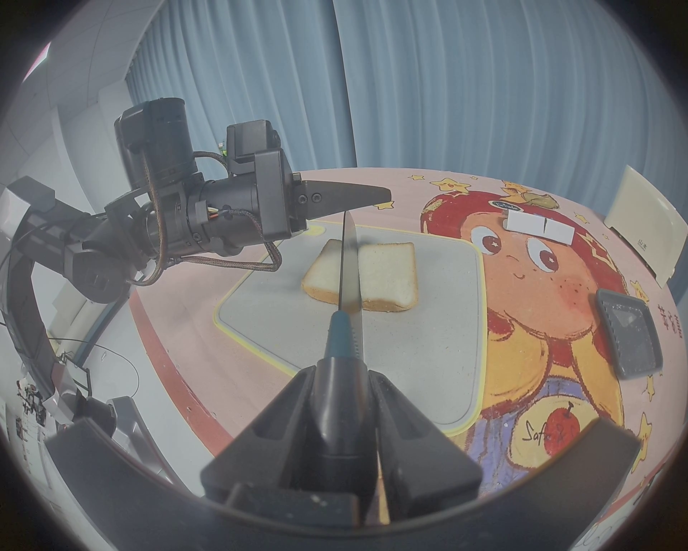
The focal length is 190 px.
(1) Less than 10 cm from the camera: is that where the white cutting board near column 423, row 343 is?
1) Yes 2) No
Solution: 2
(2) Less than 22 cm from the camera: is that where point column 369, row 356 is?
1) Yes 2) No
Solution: 1
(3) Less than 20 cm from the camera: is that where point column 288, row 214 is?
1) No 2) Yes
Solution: 2
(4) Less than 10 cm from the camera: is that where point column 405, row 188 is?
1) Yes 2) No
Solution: 2
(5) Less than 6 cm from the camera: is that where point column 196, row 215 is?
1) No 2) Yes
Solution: 1
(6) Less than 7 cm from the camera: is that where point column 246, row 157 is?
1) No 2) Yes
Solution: 1
